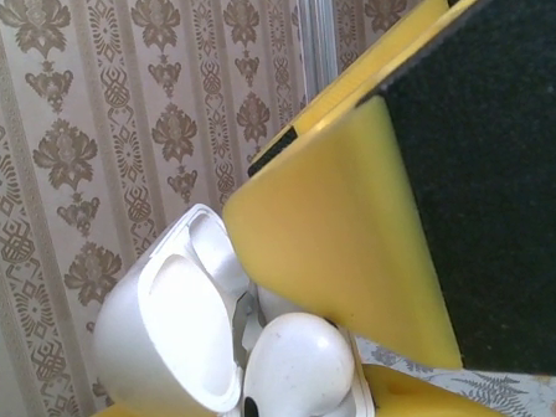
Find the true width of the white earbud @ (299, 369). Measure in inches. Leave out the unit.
0.6

